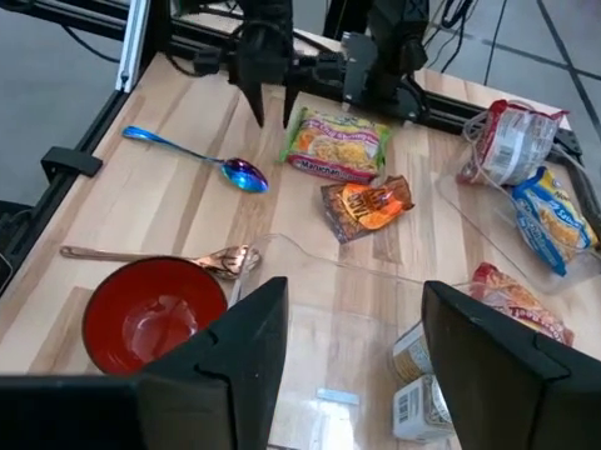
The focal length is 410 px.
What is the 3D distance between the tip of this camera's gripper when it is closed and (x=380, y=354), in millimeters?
357

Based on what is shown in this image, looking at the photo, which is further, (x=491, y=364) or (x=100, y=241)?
(x=100, y=241)

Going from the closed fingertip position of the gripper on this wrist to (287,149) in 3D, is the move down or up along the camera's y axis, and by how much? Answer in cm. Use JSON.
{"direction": "up", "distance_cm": 12.2}

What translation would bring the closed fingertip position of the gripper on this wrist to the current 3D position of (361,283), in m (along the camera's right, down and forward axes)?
(0.057, 0.051, 0.376)

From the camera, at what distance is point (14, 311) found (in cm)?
38.6

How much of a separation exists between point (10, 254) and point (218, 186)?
225 mm

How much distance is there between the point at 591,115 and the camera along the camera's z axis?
2633 millimetres

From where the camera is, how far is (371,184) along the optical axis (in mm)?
568

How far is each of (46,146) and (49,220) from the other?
1332mm

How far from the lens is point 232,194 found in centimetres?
51.8

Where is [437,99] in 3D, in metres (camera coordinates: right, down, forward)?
(0.241, -0.221, 0.702)

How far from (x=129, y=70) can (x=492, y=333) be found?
2.040ft

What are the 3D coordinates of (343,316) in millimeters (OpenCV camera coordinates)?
(49, 103, 454)

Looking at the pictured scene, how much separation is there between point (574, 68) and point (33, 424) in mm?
3811

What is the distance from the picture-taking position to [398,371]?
41.1cm

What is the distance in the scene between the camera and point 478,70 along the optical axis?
8.707ft

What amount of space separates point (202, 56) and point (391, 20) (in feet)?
0.84

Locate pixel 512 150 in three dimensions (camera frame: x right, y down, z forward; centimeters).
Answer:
(30.5, -10.7, 56.8)

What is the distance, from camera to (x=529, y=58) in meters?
2.91

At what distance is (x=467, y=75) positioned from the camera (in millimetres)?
2588

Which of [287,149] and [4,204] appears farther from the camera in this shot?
[287,149]

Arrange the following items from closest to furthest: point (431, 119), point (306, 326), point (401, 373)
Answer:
point (401, 373) → point (306, 326) → point (431, 119)

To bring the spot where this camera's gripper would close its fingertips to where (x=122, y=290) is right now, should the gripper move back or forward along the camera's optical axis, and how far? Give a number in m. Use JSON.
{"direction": "forward", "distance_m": 0.252}

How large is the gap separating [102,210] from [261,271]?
0.19 meters

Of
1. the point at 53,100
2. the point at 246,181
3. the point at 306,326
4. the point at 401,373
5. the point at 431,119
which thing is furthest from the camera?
the point at 53,100

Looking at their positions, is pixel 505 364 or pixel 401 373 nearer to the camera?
pixel 505 364

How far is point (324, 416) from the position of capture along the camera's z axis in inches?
15.34
